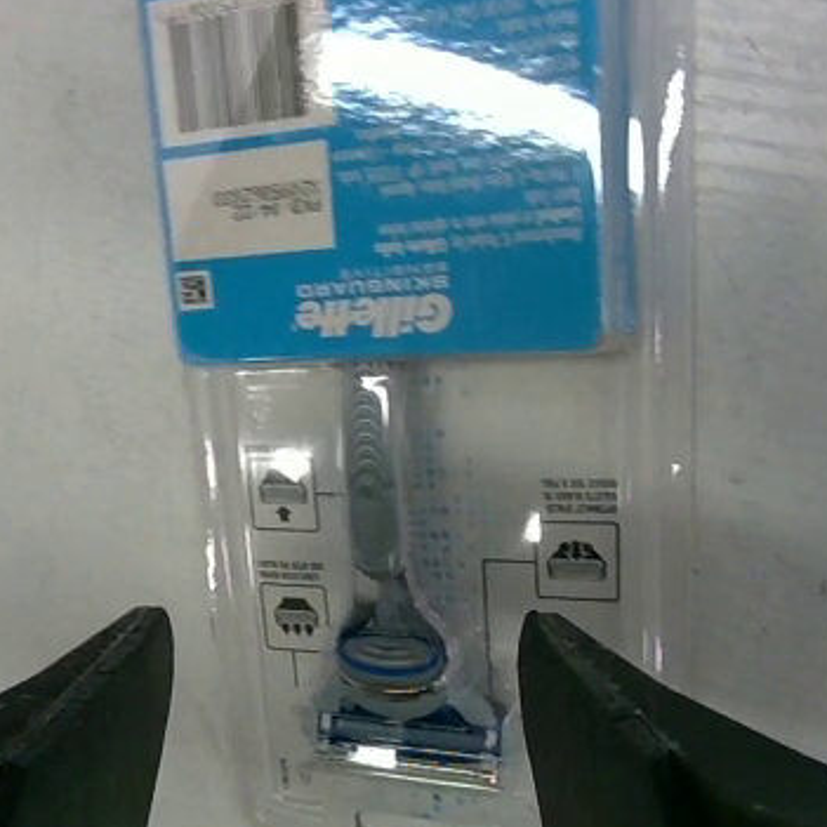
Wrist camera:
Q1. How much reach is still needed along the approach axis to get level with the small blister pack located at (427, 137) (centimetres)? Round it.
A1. about 6 cm

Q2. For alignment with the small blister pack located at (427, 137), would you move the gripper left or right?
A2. right

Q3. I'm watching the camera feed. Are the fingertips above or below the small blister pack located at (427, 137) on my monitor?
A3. below

